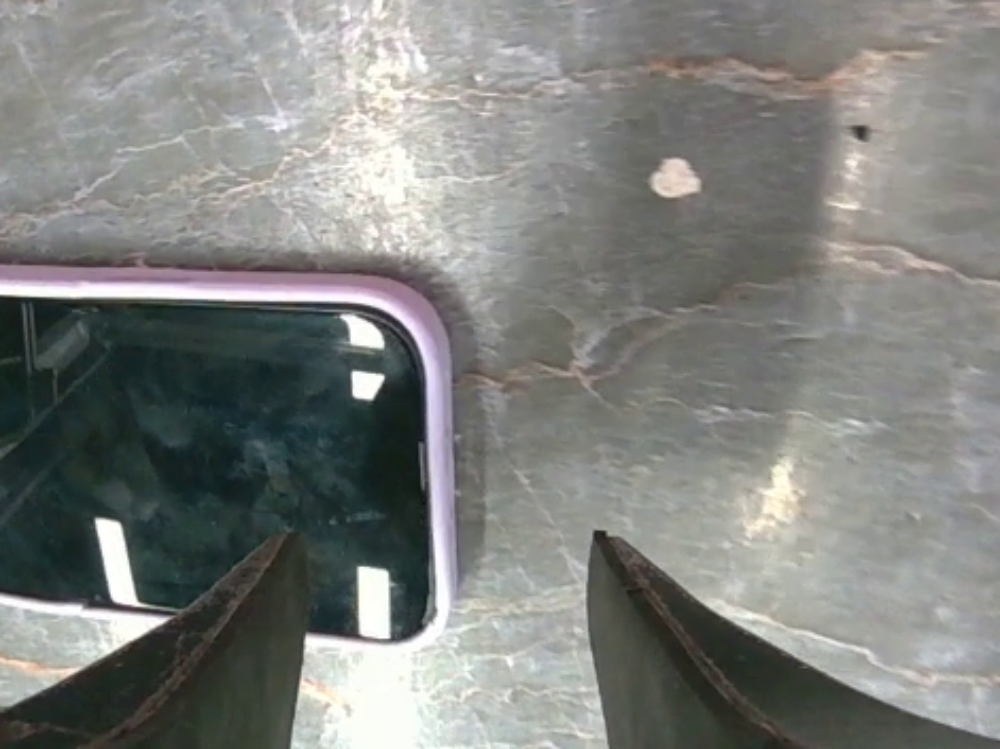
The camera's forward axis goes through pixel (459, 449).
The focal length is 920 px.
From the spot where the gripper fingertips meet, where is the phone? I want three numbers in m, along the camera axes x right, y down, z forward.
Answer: (-0.070, -0.023, 0.029)
